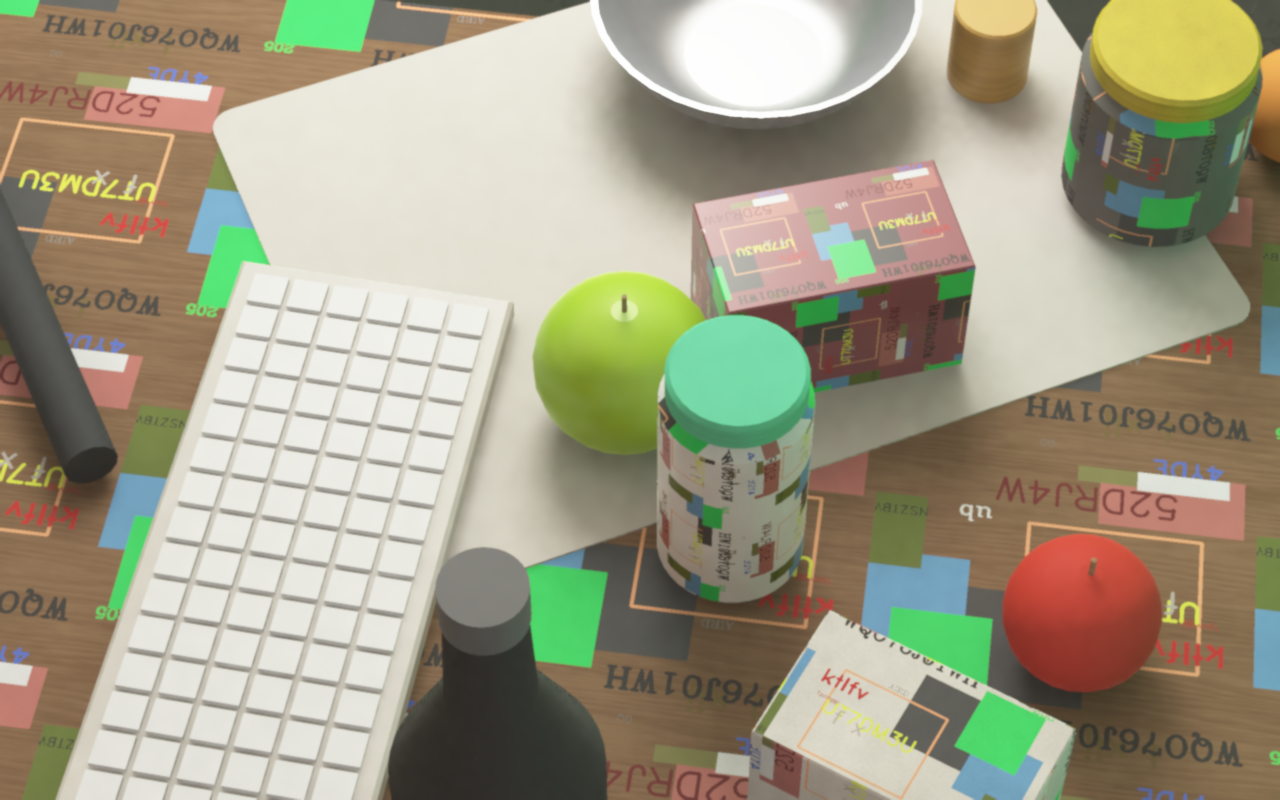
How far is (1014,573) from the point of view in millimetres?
1229

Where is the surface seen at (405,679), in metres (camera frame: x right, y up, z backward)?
(-0.099, -0.118, -1.230)

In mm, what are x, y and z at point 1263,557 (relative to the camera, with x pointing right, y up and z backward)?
(275, -69, -1284)

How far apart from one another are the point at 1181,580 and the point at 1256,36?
25.3 cm

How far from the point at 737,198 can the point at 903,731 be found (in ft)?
1.13

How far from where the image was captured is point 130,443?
132.0cm

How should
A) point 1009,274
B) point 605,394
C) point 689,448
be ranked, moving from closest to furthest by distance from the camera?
point 689,448, point 605,394, point 1009,274

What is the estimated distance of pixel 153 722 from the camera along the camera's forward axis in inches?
47.81

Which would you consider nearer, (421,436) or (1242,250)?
(421,436)

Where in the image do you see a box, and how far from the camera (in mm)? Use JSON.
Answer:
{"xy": [843, 271], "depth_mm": 1284}

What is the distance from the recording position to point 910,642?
49.54 inches

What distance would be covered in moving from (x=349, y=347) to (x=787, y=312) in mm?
204

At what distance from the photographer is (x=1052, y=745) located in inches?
40.72

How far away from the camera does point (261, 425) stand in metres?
1.30

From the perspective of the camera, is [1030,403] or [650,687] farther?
[1030,403]

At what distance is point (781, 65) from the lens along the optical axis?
1449 mm

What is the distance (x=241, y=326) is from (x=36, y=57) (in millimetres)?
220

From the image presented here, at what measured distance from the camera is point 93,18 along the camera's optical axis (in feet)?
4.84
